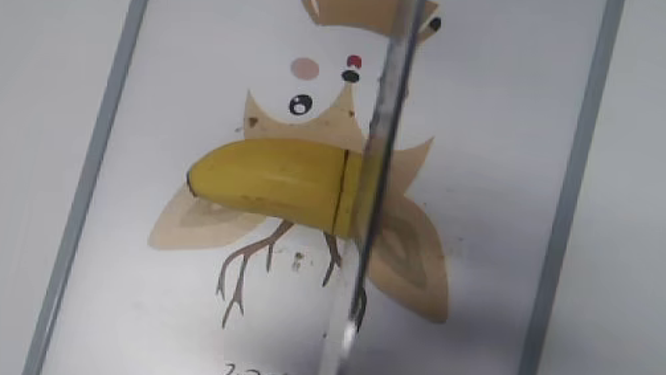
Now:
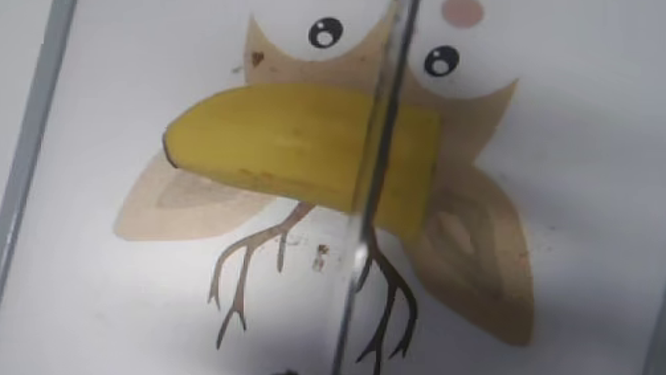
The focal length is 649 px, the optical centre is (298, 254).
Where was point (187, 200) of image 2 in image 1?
[201, 221]
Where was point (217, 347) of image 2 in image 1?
[222, 328]
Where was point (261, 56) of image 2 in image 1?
[255, 120]
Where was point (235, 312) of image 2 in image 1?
[235, 302]
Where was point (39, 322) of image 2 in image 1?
[90, 310]
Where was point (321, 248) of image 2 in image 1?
[298, 255]
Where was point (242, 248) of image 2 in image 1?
[241, 255]
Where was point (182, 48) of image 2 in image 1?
[199, 114]
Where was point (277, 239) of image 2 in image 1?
[266, 248]
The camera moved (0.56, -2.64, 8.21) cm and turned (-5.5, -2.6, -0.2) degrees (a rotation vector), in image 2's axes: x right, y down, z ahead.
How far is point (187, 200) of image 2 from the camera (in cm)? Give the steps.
In image 1: (201, 221)
Lens distortion: small
Corrected for the turn = (201, 221) rotated by (5.5, 2.6, 0.2) degrees = (230, 158)
Parallax in x = 230 - 187 = 43 px
Pixels from centre = 230 - 298 = -68 px
Depth = (focal length * move right - pixels from centre * move ahead) / parallax = (649 * 0.56 - (-68) * 8.21) / 43 = (363.44 - (-558.28)) / 43 = 921.72 / 43 = 21.4 cm
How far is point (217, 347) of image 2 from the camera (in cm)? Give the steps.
In image 1: (222, 328)
Lens distortion: small
Corrected for the turn = (222, 328) rotated by (5.5, 2.6, 0.2) degrees = (252, 265)
Parallax in y = 265 - 347 = -82 px
Pixels from centre = 265 - 254 = 11 px
Depth = (focal length * move down - pixels from centre * move ahead) / parallax = (649 * (-2.64) - 11 * 8.21) / (-82) = (-1713.36 - 90.31) / (-82) = -1803.67 / (-82) = 22.0 cm
